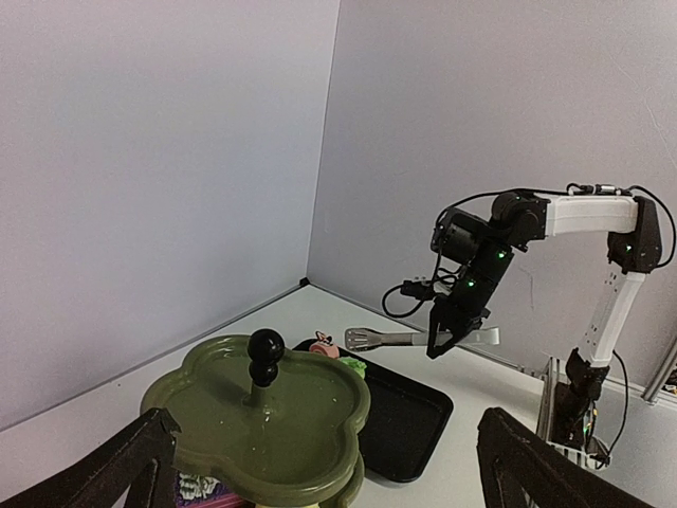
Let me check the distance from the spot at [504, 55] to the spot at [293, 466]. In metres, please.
About 0.835 metres.
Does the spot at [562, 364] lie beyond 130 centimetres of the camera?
No.
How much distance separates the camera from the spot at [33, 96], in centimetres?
About 34.7 centimetres.
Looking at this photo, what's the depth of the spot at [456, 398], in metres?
About 0.660 metres.
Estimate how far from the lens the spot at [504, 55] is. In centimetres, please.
About 65.7 centimetres.
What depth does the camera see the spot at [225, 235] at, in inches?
About 30.2 inches.
